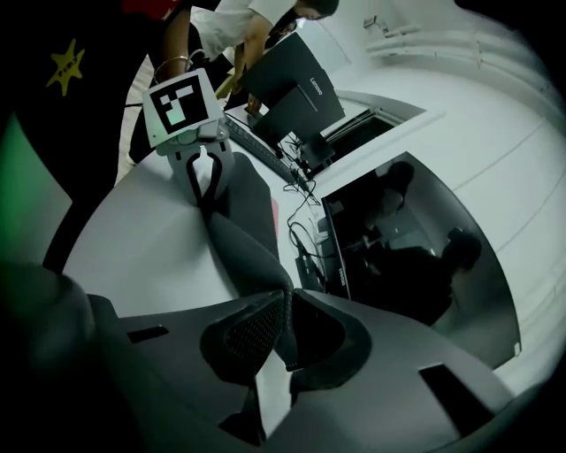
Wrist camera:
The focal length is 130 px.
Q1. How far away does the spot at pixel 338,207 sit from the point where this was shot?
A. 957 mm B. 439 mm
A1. B.

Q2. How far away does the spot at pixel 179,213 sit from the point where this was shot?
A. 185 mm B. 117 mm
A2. A.

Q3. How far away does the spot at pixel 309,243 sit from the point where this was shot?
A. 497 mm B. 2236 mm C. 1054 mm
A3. A.

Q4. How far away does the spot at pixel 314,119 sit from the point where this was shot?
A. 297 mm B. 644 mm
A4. B.

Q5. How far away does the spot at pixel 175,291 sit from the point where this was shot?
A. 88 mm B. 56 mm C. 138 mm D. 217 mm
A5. C.

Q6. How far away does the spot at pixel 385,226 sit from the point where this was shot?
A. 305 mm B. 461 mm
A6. A.

